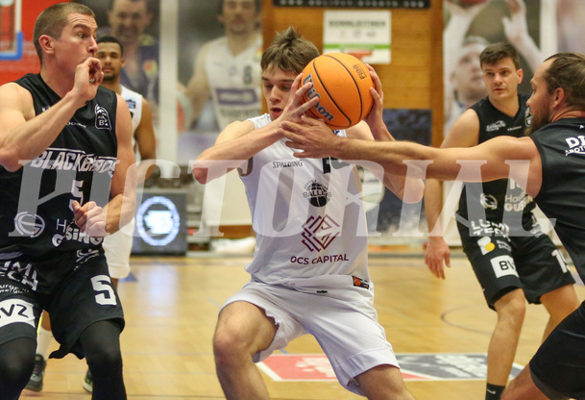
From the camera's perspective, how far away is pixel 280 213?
7.59 metres

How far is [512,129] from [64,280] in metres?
4.51

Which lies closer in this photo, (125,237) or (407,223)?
(125,237)

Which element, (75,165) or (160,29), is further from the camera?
(160,29)

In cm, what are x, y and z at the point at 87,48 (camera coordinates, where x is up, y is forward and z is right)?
(69, 723, -93)

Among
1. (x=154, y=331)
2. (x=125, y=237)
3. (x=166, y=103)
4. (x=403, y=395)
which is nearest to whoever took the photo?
(x=403, y=395)

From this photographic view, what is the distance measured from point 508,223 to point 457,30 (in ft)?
70.5

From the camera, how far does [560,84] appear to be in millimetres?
7092

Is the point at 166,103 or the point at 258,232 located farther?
the point at 166,103

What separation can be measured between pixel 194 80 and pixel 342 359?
78.4 ft

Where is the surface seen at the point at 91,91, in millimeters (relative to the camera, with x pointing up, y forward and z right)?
(458, 6739, -852)

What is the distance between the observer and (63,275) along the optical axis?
719 cm

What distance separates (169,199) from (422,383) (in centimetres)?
1611

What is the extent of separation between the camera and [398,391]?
22.3ft

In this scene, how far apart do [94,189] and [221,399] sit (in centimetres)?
354

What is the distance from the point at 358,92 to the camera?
715 centimetres

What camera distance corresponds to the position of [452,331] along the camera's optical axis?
16.1 metres

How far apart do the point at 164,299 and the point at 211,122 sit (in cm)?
1188

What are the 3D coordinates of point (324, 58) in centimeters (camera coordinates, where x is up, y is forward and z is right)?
(65, 729, 15)

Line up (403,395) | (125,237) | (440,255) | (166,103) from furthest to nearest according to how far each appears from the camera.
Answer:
(166,103)
(125,237)
(440,255)
(403,395)

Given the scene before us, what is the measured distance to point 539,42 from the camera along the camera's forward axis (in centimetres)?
3165

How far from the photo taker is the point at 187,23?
1213 inches

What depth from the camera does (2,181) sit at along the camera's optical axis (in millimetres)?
7233
